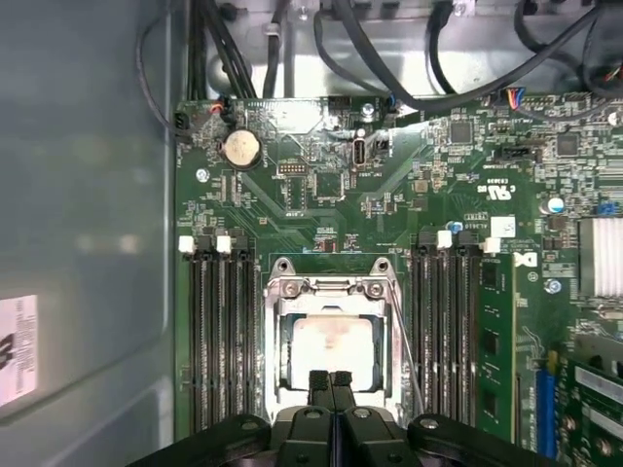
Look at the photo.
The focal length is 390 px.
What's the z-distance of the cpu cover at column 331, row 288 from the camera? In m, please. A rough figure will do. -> 0.21 m
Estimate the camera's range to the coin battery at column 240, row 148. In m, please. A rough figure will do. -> 0.21 m
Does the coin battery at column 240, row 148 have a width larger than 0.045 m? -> No
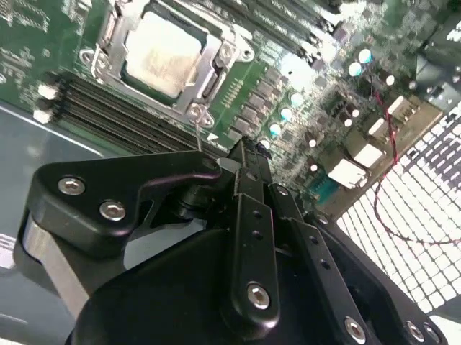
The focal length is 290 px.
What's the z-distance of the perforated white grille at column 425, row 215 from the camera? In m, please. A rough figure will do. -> 0.15 m
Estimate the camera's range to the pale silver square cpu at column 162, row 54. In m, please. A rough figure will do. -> 0.18 m
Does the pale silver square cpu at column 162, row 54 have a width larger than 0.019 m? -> Yes
